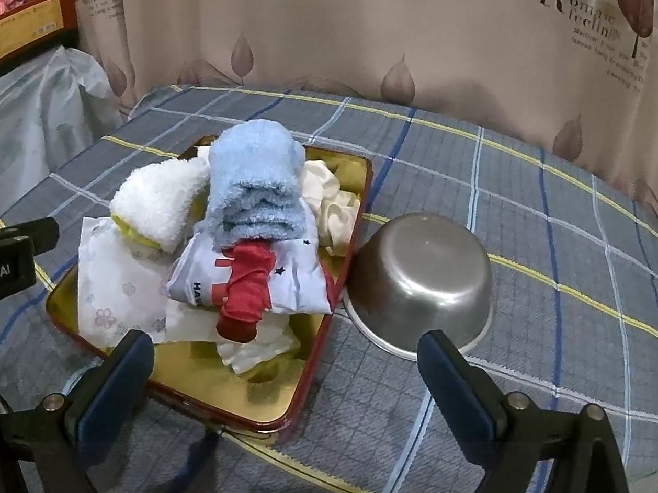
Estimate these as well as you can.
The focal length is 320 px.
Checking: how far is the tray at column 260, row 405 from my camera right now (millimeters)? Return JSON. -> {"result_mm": 174}
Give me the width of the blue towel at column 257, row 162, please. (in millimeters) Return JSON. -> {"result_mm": 49}
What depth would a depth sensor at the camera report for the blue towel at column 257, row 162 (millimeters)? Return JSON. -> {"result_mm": 169}
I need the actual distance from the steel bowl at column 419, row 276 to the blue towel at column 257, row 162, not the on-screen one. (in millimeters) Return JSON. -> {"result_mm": 121}
